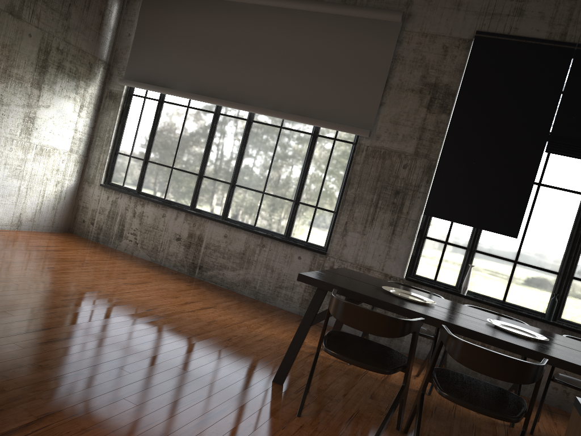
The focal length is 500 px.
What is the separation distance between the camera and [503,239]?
6564 mm

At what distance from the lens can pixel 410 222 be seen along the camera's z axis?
6891 millimetres

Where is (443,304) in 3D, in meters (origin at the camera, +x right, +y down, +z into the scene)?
(1.55, 0.70, 5.07)

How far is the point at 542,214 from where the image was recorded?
6411mm

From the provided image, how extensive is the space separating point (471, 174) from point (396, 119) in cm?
126

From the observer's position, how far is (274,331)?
6168 millimetres

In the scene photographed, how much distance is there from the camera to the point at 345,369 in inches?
213

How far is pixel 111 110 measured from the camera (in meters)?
8.74

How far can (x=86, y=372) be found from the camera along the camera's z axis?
12.1 feet

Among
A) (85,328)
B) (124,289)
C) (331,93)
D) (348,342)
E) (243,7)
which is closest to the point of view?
(348,342)

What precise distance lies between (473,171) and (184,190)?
4.48 metres

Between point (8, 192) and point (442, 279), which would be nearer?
point (442, 279)

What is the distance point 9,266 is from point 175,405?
3451 millimetres

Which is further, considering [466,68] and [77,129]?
[77,129]

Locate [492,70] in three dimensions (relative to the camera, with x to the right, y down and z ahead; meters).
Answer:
(2.65, -2.15, 6.60)

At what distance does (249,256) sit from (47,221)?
11.7 ft

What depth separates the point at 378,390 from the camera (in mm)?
5041

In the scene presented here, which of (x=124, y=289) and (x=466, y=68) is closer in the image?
(x=124, y=289)

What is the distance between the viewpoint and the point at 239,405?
383cm

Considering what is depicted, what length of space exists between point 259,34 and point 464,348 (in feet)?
19.7

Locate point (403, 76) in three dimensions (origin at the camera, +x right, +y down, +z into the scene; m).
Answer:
(1.57, -2.19, 6.99)

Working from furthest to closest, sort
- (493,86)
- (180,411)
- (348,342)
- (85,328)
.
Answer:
(493,86)
(85,328)
(348,342)
(180,411)

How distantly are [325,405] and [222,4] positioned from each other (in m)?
6.44
